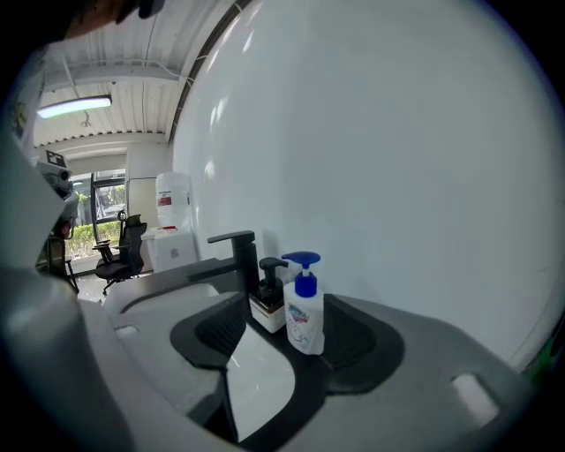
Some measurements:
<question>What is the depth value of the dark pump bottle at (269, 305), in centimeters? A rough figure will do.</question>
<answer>Roughly 21 centimeters.</answer>
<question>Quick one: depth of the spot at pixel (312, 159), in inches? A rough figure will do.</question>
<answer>Roughly 8 inches from the viewpoint.</answer>
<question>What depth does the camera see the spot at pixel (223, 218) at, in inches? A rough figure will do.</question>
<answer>It's 19 inches away.</answer>
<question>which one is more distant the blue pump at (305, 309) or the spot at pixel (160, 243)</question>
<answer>The spot at pixel (160, 243) lies farther out.</answer>
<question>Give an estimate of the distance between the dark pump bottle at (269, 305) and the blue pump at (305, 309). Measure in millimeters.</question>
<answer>Looks like 81 millimeters.</answer>
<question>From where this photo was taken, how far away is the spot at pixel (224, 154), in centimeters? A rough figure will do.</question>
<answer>Roughly 42 centimeters.</answer>
